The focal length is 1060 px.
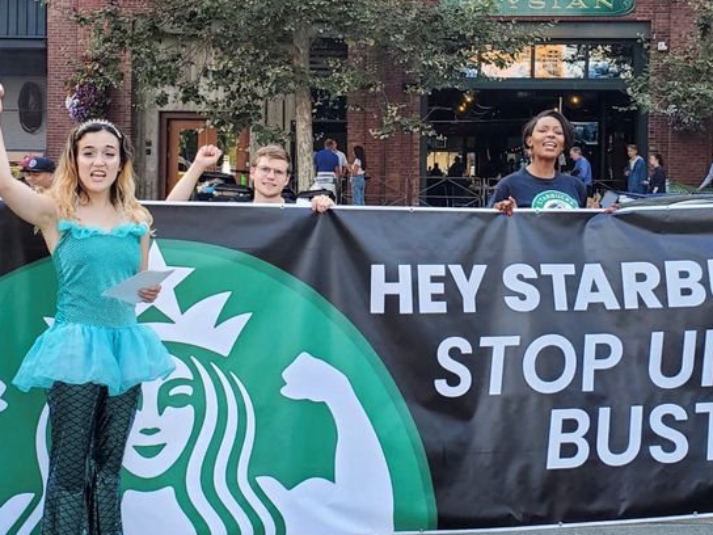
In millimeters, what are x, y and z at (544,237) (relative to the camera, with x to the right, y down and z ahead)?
(896, -140, 5049)

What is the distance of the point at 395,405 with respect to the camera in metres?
4.85

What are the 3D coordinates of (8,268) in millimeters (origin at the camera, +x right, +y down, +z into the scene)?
(-1461, 3, 4468)

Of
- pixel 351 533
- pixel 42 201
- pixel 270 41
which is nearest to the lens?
pixel 42 201

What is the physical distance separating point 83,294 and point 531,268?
6.89 feet

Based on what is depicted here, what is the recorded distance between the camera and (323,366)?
4788 mm

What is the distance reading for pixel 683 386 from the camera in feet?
16.8

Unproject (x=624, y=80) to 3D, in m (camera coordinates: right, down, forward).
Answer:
(5.68, -3.96, 22.47)

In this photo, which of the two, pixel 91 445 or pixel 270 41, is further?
pixel 270 41

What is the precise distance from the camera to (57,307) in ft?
14.4

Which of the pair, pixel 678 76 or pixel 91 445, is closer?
pixel 91 445

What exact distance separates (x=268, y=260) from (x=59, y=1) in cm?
2042

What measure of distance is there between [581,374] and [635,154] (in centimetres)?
1766

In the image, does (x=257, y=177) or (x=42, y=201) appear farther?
(x=257, y=177)

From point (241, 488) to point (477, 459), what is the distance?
43.0 inches

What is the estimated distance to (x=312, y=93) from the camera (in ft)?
71.7

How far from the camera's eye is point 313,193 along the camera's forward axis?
233 inches

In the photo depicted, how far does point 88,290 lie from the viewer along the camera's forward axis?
13.4 feet

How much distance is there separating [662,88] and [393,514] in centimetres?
1625

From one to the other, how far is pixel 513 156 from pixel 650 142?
2949 millimetres

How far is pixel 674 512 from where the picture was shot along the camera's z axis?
5.08m

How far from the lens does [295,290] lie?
4791 millimetres

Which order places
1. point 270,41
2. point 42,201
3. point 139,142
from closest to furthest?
point 42,201 → point 270,41 → point 139,142
